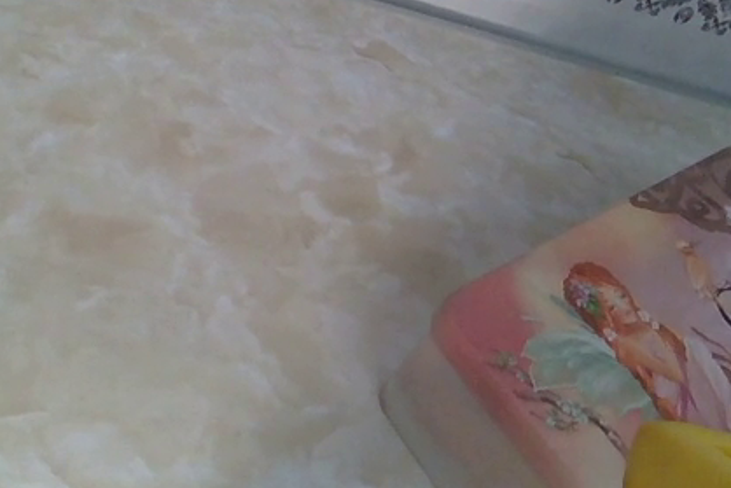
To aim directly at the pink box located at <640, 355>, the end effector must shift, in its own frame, down.
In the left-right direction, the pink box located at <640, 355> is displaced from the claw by 14.2 cm right.
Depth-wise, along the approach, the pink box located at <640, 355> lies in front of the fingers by 15.0 cm.
